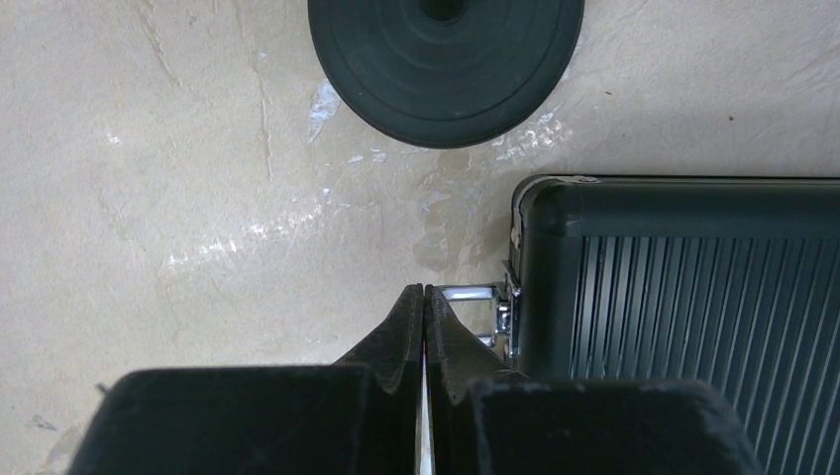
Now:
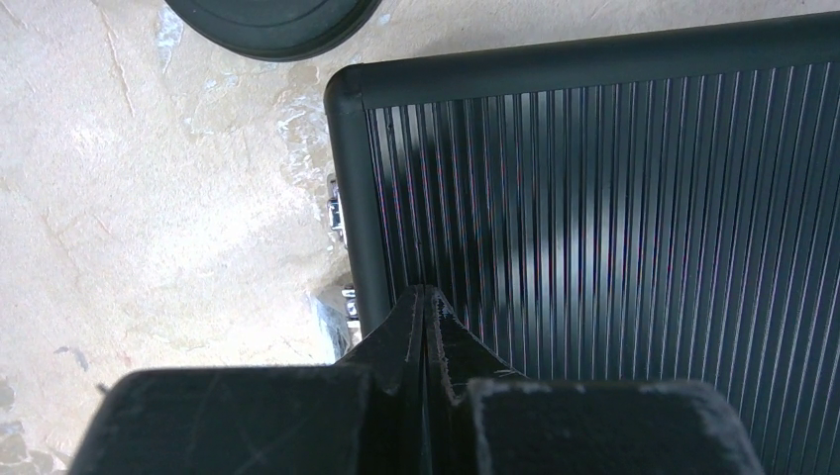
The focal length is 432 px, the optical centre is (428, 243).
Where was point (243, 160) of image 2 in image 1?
[376, 236]
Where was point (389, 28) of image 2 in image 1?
[550, 126]
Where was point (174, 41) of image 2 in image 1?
[328, 113]
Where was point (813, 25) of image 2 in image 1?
out of view
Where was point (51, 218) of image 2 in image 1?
[162, 270]
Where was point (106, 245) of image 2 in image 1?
[214, 303]
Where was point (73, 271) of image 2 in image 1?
[174, 325]
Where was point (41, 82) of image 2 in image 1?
[183, 138]
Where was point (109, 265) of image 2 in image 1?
[213, 323]
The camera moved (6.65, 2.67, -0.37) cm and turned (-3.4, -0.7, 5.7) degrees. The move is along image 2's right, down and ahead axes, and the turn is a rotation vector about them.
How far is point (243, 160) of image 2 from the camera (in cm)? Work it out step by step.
In image 1: (376, 236)
Lens distortion: small
Corrected for the turn = (376, 236) rotated by (3.4, 0.7, -5.7) degrees = (380, 215)
Parallax in x = 380 - 243 = 137 px
Pixels from centre = 380 - 428 = -48 px
Depth = (focal length · move right - pixels from centre · move ahead) / parallax = (432 · 6.65 - (-48) · (-0.37)) / 137 = (2872.8 - 17.76) / 137 = 2855.04 / 137 = 20.8 cm
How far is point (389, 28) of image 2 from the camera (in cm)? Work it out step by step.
In image 1: (550, 126)
Lens distortion: small
Corrected for the turn = (550, 126) rotated by (3.4, 0.7, -5.7) degrees = (544, 85)
Parallax in x = 544 - 389 = 155 px
Pixels from centre = 544 - 428 = 116 px
Depth = (focal length · move right - pixels from centre · move ahead) / parallax = (432 · 6.65 - 116 · (-0.37)) / 155 = (2872.8 - (-42.92)) / 155 = 2915.72 / 155 = 18.8 cm
